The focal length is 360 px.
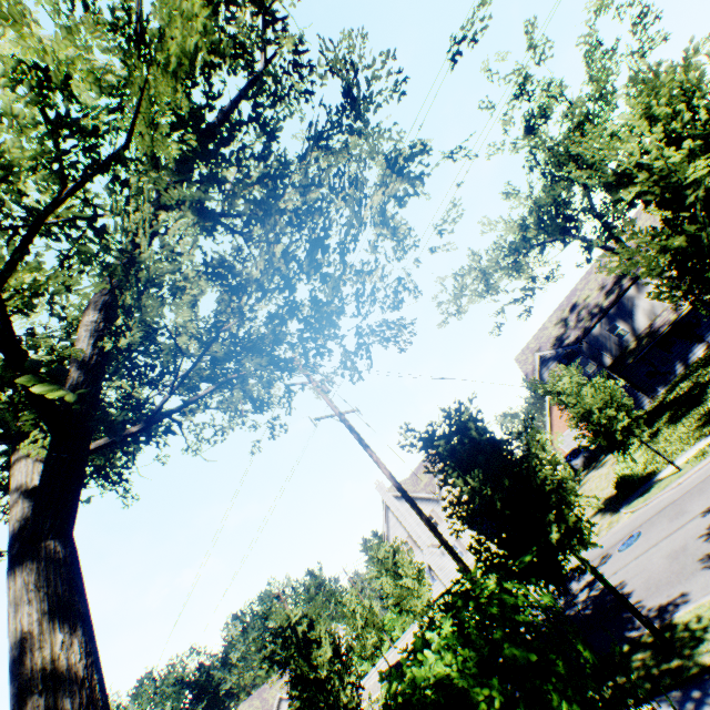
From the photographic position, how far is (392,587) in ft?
80.5

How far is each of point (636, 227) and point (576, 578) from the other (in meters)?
30.9

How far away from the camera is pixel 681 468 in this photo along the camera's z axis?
1462cm

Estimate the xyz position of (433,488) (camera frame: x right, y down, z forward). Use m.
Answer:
(8.35, 14.27, 37.91)

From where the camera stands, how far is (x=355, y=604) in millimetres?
26812

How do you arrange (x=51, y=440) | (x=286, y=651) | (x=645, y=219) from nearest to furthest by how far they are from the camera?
(x=51, y=440) < (x=286, y=651) < (x=645, y=219)

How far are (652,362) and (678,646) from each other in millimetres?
28228

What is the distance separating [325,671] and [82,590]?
579 inches

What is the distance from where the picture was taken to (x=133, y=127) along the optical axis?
2.63m

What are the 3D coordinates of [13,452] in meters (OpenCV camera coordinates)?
(-4.12, 1.17, 4.29)

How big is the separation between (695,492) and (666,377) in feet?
66.5

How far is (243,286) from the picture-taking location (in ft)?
14.4

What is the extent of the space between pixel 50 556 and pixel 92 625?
611mm

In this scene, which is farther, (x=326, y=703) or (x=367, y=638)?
(x=367, y=638)

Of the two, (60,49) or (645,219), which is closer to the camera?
(60,49)

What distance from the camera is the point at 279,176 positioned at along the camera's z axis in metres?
2.94

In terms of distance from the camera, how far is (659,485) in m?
15.2

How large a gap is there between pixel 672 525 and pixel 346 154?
48.5 ft

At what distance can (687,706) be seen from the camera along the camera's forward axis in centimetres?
544

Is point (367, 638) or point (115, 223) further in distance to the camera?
point (367, 638)

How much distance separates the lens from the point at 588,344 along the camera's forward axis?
30.8 meters

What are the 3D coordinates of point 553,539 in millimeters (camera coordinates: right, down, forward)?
(3907, 3644, 7004)

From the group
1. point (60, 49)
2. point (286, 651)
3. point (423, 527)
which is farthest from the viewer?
point (423, 527)
